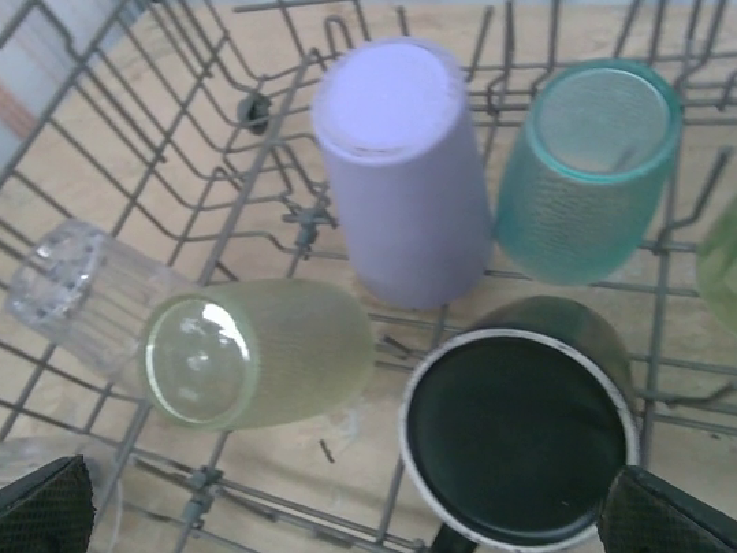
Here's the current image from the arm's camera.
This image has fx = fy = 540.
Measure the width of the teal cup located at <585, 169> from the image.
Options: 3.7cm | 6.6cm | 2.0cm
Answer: 6.6cm
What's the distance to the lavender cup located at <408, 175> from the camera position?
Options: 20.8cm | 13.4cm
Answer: 20.8cm
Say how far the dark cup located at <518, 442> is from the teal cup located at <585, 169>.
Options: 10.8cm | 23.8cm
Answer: 10.8cm
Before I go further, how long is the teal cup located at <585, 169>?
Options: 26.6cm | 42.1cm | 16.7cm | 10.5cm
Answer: 10.5cm
